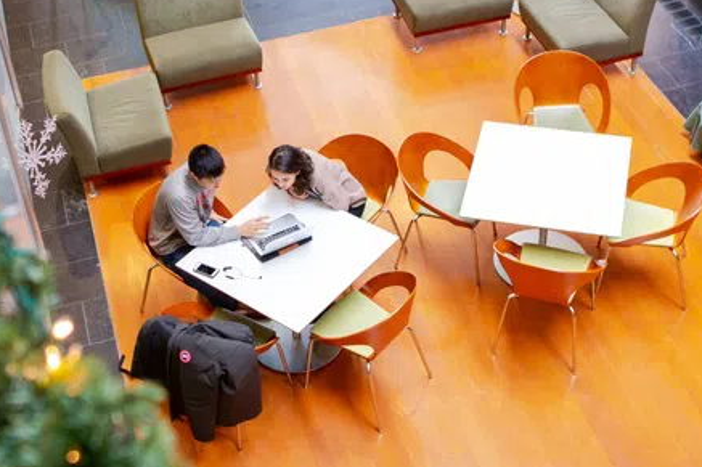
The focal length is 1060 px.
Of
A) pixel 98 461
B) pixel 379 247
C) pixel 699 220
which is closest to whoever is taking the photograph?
pixel 98 461

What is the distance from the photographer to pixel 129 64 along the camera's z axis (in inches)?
350

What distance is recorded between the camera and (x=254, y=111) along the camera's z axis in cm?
830

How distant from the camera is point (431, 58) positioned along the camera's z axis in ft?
28.8

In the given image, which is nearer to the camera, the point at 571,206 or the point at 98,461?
the point at 98,461

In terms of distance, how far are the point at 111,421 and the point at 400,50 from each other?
25.1ft

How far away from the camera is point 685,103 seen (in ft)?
27.0

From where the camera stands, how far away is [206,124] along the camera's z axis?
8.21 meters

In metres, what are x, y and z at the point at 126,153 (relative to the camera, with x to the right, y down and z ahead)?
(-1.59, -0.57, 7.42)

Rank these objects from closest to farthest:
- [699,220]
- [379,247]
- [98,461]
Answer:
1. [98,461]
2. [379,247]
3. [699,220]

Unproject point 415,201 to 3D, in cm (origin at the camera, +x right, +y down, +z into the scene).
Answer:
(40, -20, 672)

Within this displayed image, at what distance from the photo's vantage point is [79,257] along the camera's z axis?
23.4 ft

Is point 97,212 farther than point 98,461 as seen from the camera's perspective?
Yes

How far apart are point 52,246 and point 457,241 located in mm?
2760

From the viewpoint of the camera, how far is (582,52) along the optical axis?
8216 mm

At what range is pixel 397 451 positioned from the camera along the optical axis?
597 centimetres

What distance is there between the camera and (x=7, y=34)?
29.9 feet

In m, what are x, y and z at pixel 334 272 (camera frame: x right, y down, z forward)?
(-0.09, 0.21, 5.90)

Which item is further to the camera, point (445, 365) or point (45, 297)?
point (445, 365)

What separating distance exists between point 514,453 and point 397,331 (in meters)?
0.92

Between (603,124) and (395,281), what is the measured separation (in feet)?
6.67

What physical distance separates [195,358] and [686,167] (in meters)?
3.22

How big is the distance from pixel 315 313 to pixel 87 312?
6.07ft
